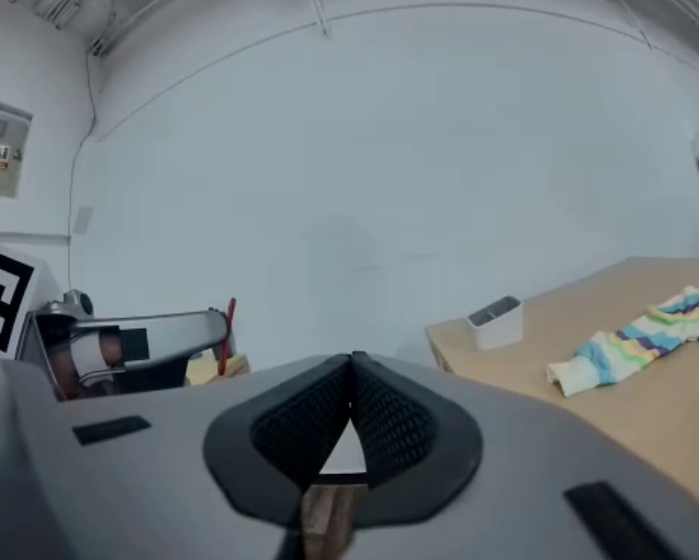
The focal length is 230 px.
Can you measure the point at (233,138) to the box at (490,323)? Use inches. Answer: 42.0
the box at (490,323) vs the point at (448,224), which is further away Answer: point at (448,224)
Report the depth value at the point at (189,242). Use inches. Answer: 33.1
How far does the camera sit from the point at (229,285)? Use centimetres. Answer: 84.2
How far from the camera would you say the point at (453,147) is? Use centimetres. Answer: 67.1
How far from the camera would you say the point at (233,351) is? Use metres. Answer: 0.861
